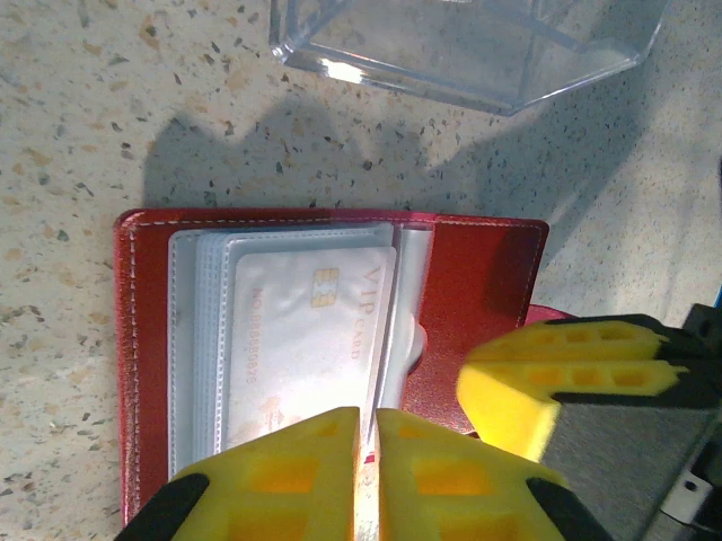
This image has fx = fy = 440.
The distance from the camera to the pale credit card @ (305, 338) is 5.0 inches.
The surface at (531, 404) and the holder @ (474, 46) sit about 4.7 inches from each other.
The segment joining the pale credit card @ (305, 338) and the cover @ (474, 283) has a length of 3.2 inches.
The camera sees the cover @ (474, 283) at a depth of 7.0 inches.
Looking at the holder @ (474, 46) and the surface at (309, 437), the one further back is the holder @ (474, 46).
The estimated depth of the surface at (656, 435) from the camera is 4.5 inches.
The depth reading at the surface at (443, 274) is 6.5 inches.
